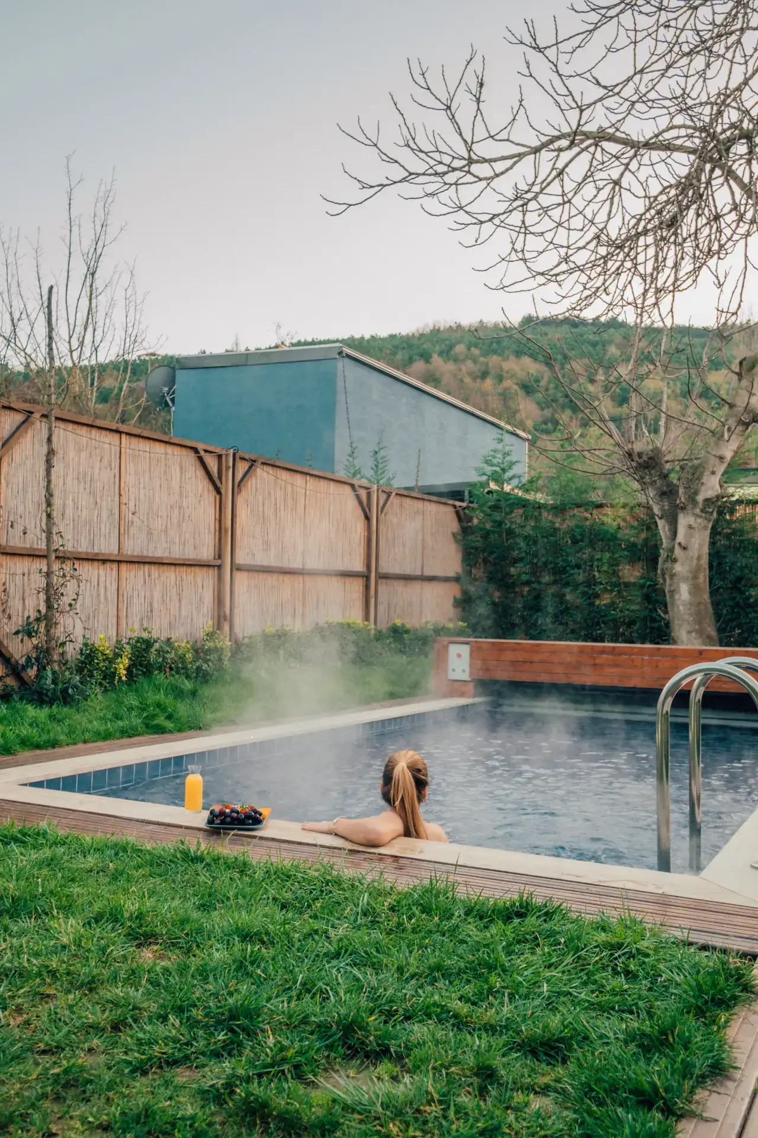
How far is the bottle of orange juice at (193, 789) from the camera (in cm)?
442.2
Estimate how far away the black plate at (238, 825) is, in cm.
399.8
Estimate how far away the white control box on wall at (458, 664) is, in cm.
1027.3
